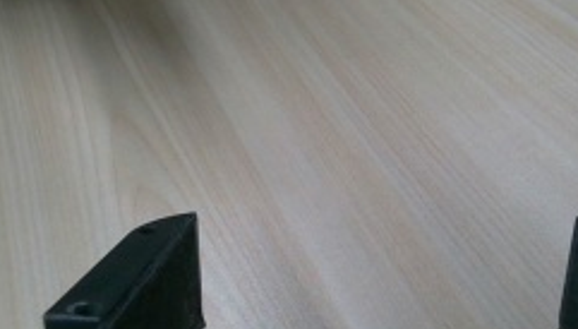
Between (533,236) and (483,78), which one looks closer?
(533,236)

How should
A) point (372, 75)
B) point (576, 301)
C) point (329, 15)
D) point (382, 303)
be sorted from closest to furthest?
point (576, 301), point (382, 303), point (372, 75), point (329, 15)

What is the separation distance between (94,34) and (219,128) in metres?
0.093

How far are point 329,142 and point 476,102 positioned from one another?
0.165 feet

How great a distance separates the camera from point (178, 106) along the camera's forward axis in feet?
0.666

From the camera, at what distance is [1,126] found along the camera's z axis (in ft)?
0.728

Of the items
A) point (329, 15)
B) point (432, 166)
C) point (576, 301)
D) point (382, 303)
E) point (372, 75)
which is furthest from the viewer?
point (329, 15)

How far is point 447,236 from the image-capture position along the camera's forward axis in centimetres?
14.4

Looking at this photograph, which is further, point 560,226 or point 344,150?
point 344,150

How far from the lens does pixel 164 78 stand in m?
0.215

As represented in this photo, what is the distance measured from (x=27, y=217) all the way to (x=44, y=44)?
0.098 m

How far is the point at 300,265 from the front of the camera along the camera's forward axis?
0.491ft

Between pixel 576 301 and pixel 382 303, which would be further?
pixel 382 303

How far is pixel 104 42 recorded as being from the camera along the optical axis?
24.0 centimetres

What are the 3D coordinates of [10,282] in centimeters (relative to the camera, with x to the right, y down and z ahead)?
(-9.0, 3.8, 17.2)

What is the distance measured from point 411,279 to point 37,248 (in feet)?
0.405

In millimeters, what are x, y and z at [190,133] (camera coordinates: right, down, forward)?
(-35, -11, 193)

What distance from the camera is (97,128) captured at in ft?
0.677

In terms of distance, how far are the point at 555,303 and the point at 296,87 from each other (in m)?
0.114

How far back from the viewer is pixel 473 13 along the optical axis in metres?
0.196

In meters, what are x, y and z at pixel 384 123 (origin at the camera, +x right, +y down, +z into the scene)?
(0.032, -0.013, 0.174)

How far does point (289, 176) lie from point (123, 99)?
3.26 inches

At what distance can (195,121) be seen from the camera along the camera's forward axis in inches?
7.72
